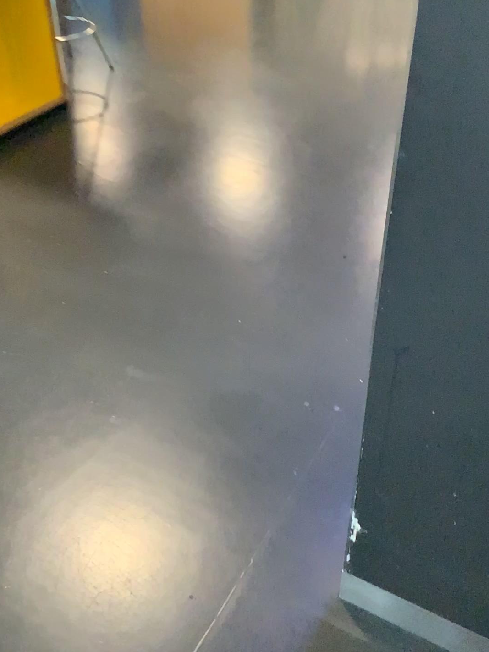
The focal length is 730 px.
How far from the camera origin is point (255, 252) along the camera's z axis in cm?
222

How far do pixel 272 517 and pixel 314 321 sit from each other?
63 centimetres

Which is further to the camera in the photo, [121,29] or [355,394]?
[121,29]

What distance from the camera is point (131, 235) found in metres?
2.30

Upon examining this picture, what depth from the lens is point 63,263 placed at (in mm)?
2196

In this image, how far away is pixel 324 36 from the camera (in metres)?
3.66

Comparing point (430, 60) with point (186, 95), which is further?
point (186, 95)

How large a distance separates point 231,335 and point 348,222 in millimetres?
655

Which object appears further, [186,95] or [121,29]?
[121,29]

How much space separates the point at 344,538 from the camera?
1441 millimetres

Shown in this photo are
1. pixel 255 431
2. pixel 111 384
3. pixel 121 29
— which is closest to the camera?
pixel 255 431

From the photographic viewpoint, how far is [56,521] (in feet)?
4.96

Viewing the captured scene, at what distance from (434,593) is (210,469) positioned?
558 millimetres

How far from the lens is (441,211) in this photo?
80 cm

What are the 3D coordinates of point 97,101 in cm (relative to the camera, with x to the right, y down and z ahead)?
(-62, -95, 308)

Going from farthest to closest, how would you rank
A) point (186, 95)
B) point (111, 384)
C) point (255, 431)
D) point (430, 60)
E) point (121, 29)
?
point (121, 29) > point (186, 95) > point (111, 384) > point (255, 431) > point (430, 60)

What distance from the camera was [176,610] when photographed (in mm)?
1360

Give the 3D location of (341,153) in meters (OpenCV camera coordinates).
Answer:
(0.36, -0.65, 2.70)

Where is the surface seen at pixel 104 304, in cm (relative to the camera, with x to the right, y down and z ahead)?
(-39, -6, 205)

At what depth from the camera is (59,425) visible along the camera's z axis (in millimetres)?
1711

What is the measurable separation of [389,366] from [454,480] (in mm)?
209

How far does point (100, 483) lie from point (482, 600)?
81cm

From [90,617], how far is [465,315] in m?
0.91
